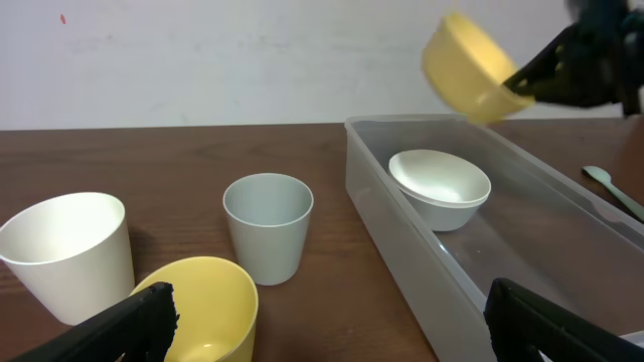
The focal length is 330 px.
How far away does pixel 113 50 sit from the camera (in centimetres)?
48.5

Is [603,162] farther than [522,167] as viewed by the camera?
Yes

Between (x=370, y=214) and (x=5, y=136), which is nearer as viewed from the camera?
(x=370, y=214)

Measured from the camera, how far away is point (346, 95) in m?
0.608

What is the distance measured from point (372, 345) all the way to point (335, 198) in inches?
7.96

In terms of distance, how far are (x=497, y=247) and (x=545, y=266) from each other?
0.160 ft

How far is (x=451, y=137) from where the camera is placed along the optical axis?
448 mm

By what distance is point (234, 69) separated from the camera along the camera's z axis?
539 millimetres

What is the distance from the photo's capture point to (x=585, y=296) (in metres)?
0.308

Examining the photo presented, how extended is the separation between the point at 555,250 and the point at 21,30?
28.34 inches

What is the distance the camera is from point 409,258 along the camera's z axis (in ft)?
0.910

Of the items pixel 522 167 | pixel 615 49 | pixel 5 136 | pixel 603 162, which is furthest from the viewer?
pixel 603 162

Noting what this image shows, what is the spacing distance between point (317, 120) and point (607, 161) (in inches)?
21.15

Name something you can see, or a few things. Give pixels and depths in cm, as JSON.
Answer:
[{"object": "container", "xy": [443, 270], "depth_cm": 21.2}]

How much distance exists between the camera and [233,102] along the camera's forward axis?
569mm

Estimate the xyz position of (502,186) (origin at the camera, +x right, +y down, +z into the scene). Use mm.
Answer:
(209, 6, 381)

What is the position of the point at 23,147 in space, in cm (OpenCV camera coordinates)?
(-43.9, -5.0, 47.2)

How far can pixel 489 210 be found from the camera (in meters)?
0.407
